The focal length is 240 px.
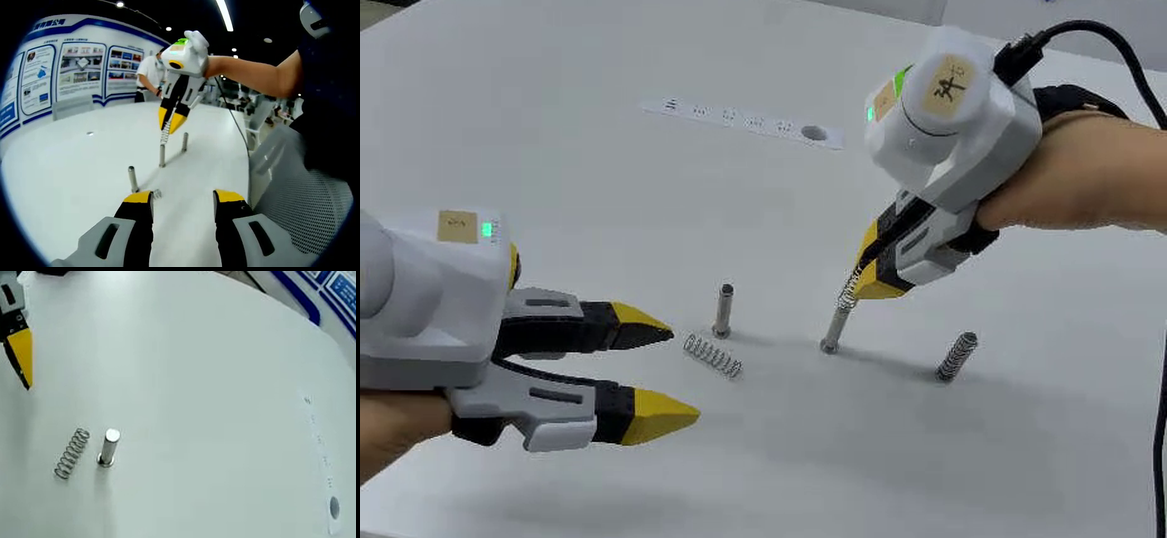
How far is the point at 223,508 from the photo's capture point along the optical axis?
24.2 cm

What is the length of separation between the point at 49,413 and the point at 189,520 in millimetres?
187

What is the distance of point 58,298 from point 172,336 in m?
0.206

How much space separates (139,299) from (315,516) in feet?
1.528

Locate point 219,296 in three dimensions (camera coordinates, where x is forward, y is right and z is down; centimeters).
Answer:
(54.7, 11.6, -27.4)

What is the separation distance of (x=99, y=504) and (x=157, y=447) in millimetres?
89

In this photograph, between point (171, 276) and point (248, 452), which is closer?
point (248, 452)

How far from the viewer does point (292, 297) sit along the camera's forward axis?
2.479 meters

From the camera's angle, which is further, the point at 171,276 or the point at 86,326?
the point at 171,276

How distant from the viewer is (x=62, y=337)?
295 mm

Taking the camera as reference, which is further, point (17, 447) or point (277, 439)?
point (277, 439)

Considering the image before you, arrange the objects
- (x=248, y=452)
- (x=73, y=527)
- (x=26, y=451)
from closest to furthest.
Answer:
(x=73, y=527) < (x=26, y=451) < (x=248, y=452)

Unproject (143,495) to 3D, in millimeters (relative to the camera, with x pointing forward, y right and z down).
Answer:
(216, -32, 88)

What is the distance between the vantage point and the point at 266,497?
0.896 ft

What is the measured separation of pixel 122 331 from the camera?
339mm

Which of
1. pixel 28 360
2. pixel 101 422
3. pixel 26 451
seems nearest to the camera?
pixel 28 360

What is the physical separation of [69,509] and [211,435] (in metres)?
0.182

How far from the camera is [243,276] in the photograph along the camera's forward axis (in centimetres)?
314.3

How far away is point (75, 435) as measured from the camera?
0.216 meters

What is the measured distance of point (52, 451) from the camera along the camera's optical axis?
205 millimetres

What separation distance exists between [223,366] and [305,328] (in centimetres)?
55.7

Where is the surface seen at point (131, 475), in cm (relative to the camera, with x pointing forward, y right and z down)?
(22.3, -4.5, 7.0)

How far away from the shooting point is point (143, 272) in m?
0.493
